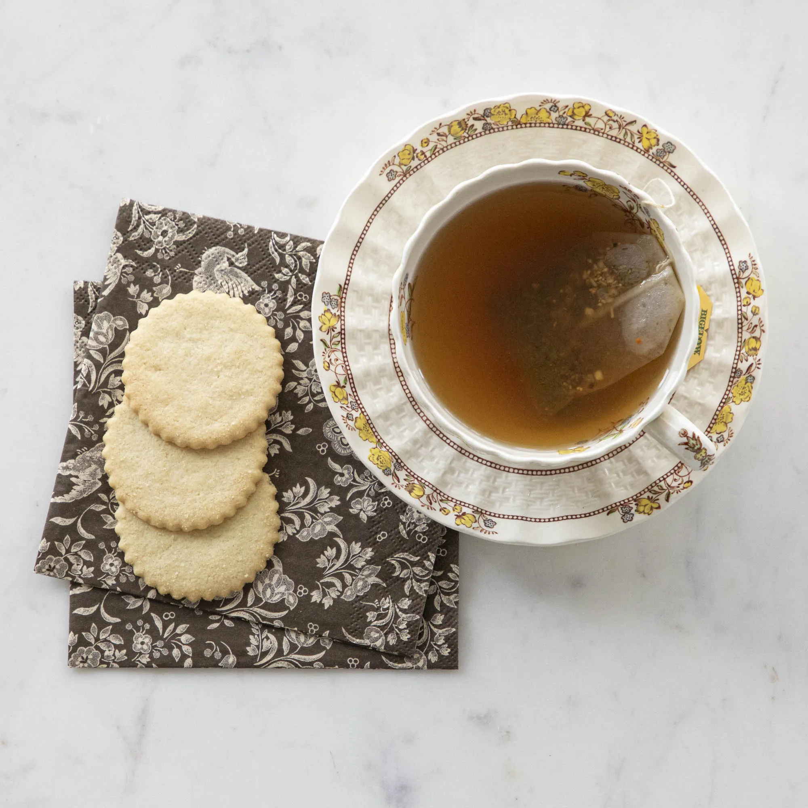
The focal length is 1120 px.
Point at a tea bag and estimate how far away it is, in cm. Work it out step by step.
Position in the image: (592, 316)
Opposite edges: (522, 376), (666, 255)
Span in the image = √((666 − 522)² + (376 − 255)²) = 188 px
Real span ≈ 6.1 cm
Distance = focal length × real span / span in the image = 1120 × 6.1 / 188 = 36.3 cm
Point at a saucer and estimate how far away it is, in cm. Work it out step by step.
Position in the image: (383, 379)
Opposite edges: (379, 479), (693, 156)
Span in the image = √((693 − 379)² + (479 − 156)²) = 450 px
Real span ≈ 14.8 cm
Distance = focal length × real span / span in the image = 1120 × 14.8 / 450 = 36.8 cm
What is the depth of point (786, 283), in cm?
40.8
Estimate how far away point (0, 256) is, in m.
0.424
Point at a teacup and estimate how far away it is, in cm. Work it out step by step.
Position in the image: (630, 426)
Opposite edges: (441, 203), (703, 469)
Span in the image = √((703 − 441)² + (469 − 203)²) = 373 px
Real span ≈ 11.4 cm
Distance = focal length × real span / span in the image = 1120 × 11.4 / 373 = 34.2 cm
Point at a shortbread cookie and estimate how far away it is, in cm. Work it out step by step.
Position in the image: (203, 550)
Opposite edges: (127, 563), (278, 534)
Span in the image = √((278 − 127)² + (563 − 534)²) = 154 px
Real span ≈ 5.6 cm
Distance = focal length × real span / span in the image = 1120 × 5.6 / 154 = 40.7 cm
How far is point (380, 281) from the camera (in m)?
0.370
